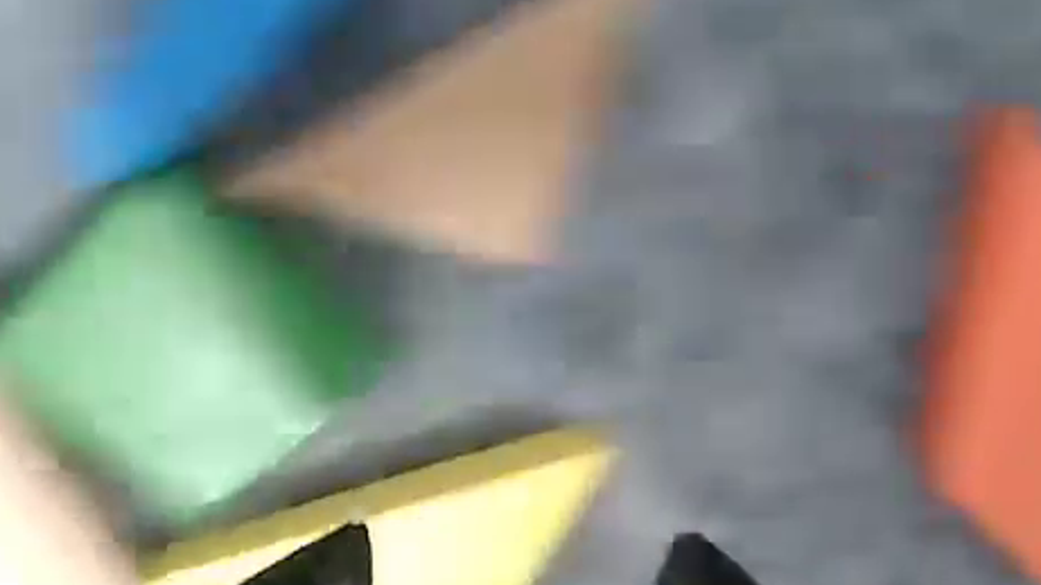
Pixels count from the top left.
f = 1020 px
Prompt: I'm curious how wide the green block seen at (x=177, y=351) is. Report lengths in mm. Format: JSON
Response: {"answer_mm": 36}

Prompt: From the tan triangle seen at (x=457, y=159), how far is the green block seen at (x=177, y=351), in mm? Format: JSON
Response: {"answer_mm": 42}

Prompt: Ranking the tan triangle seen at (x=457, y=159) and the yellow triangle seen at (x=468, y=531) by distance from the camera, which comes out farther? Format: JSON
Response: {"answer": "yellow triangle"}

